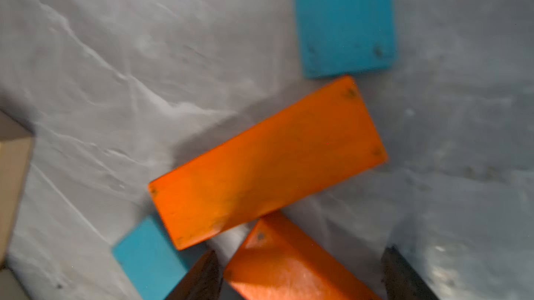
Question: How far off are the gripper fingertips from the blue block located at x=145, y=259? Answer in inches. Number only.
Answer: 2.7

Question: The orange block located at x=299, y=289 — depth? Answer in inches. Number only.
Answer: 3.5

